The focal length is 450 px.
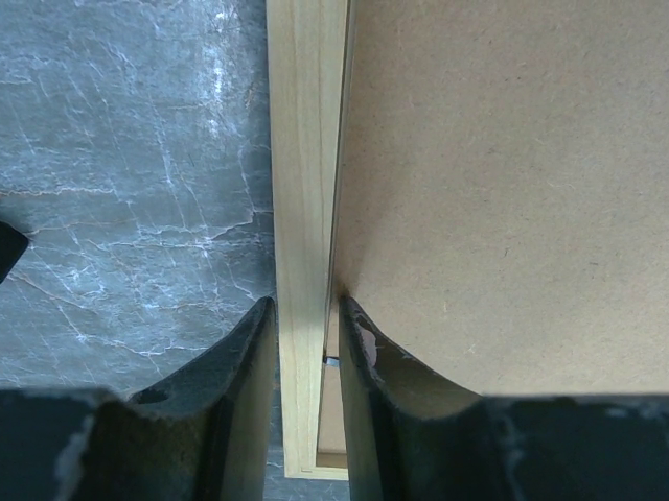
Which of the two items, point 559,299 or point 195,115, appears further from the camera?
point 559,299

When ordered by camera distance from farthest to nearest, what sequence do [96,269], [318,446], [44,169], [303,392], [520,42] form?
1. [318,446]
2. [303,392]
3. [96,269]
4. [44,169]
5. [520,42]

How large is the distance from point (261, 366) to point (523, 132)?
0.088m

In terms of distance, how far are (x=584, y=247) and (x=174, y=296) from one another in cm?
13.7

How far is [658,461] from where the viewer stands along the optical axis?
32 millimetres

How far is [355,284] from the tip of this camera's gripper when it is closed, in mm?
19

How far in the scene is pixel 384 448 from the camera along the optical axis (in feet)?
0.204

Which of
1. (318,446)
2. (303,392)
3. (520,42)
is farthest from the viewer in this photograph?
(318,446)

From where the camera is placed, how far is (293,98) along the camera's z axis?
104mm

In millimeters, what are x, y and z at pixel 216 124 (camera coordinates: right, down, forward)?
(-30, -33, 115)

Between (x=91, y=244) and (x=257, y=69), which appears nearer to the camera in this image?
(x=257, y=69)

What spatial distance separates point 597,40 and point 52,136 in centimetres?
13.5

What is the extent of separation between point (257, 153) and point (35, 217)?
75 millimetres

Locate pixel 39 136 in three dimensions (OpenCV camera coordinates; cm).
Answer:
(-7.9, -3.1, 11.6)

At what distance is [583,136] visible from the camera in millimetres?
118

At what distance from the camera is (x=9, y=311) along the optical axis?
16.6 cm

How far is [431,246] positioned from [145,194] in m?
0.088

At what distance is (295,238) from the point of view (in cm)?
13.0

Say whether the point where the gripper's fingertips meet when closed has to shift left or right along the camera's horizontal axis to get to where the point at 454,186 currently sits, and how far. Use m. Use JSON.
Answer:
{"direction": "right", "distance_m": 0.043}

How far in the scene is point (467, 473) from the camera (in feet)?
0.128

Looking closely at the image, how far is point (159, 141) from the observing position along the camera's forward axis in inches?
4.65

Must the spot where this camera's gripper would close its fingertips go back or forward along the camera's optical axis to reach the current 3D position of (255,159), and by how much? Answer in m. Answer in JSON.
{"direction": "back", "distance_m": 0.027}

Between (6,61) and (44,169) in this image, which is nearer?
(6,61)

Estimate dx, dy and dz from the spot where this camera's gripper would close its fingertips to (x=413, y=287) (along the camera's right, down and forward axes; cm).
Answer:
(3.6, -0.6, 0.7)

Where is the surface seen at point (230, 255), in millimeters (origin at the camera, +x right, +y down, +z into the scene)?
(-34, 2, 146)

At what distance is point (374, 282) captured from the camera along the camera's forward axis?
154 mm

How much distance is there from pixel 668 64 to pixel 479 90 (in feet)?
0.136
